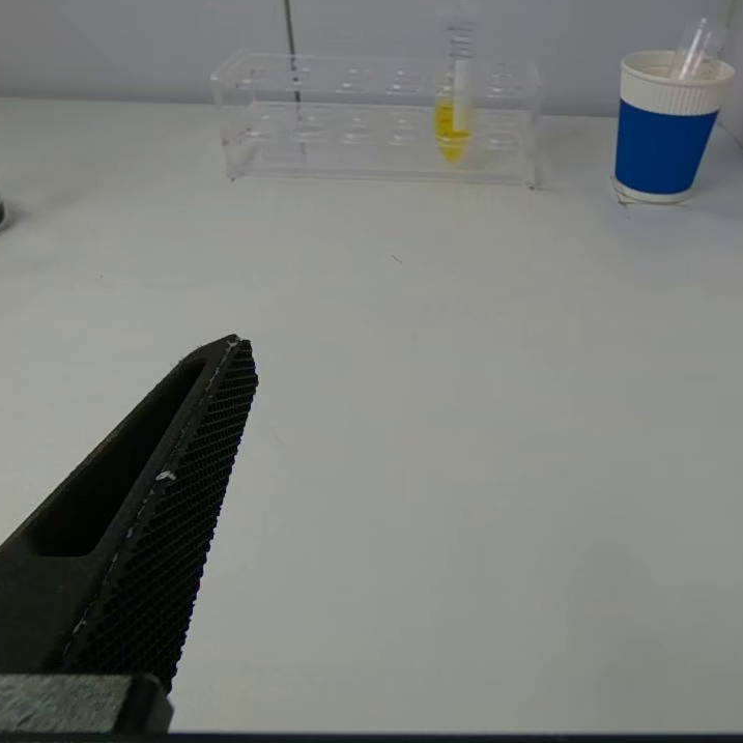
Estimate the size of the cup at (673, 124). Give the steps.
Physical size ≈ 9.0 cm
Edges: (669, 203), (677, 76)
Size in pixels = sqrt((677 - 669)^2 + (203 - 76)^2) = 127 px
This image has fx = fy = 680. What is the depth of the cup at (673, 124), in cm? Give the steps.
Depth = focal length * physical size / size in pixels = 680 * 9.0 / 127 = 48.2 cm
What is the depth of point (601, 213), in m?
0.488
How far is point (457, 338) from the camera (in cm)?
36.5
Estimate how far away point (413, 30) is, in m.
0.625
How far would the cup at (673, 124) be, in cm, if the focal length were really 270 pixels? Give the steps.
Depth = focal length * physical size / size in pixels = 270 * 9.0 / 127 = 19.1 cm
